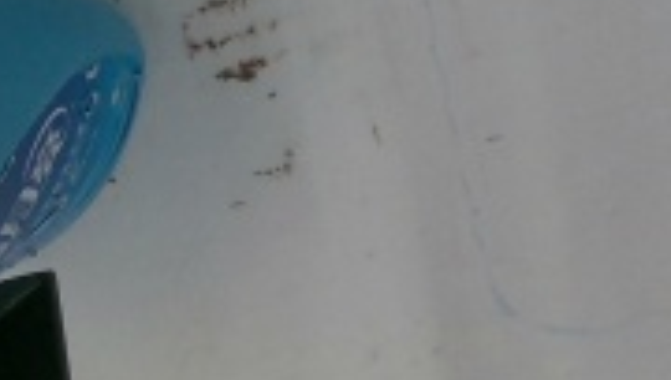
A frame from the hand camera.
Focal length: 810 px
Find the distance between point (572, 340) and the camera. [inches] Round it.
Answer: Approximately 11 in
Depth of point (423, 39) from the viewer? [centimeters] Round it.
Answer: Approximately 27 cm
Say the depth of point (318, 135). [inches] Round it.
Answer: Approximately 11 in
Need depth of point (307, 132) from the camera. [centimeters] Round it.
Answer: Approximately 27 cm
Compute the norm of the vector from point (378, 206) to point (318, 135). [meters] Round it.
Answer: Approximately 0.03 m
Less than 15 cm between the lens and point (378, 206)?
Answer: No
